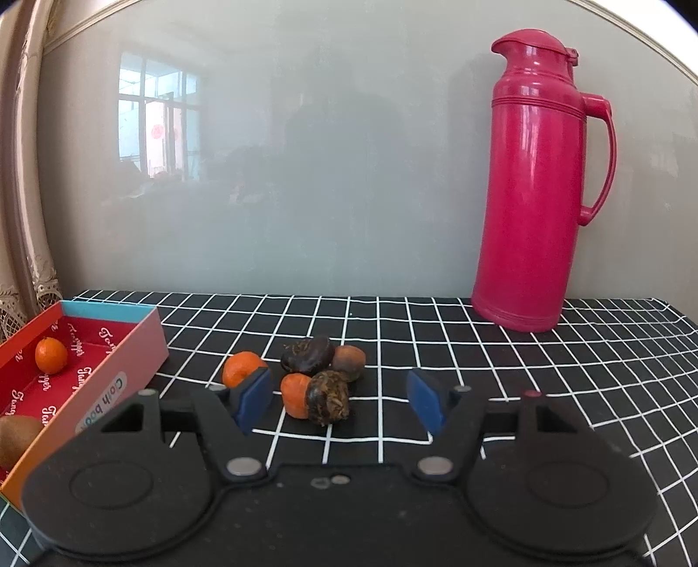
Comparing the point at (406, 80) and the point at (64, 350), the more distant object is the point at (406, 80).
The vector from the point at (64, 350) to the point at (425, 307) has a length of 445 mm.
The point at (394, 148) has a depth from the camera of 395 mm.
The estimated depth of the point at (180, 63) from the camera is 349 mm.
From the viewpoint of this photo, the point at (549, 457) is 52 mm away.
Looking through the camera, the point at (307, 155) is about 405 mm away.
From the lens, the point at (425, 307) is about 415 mm away.
